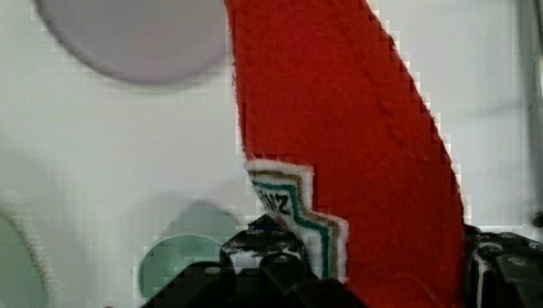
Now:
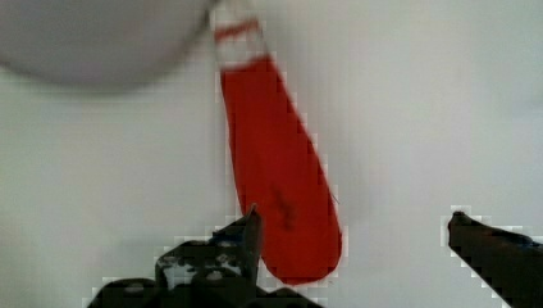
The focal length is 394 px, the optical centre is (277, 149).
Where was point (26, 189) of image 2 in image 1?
[111, 159]
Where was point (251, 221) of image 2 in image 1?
on the gripper
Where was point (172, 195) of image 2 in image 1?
[204, 169]
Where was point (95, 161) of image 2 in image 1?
[156, 143]
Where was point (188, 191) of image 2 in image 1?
[215, 167]
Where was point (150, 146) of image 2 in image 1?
[192, 137]
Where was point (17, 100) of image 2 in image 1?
[107, 101]
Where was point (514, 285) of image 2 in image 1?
on the gripper
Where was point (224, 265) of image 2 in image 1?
on the gripper
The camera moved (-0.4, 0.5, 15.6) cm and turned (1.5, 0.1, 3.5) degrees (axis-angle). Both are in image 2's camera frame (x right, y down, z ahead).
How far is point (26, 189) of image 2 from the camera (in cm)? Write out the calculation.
Match in image 1: (111, 159)
Lens distortion: small
Corrected for the turn = (111, 159) rotated by (-1.5, -0.1, -3.5) degrees = (111, 179)
Disparity in x = 111 − 26 = 85 px
Pixels from centre = 111 − 277 = -166 px
Depth = (focal length × move right − pixels from centre × move ahead) / disparity = (394 × (-0.4) − (-166) × 15.6) / 85 = (-157.6 − (-2589.6)) / 85 = 2432 / 85 = 28.6 cm
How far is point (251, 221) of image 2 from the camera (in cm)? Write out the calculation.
Match in image 1: it moves with the camera, so can't triangulate
Estimated depth ≈ 14.3 cm
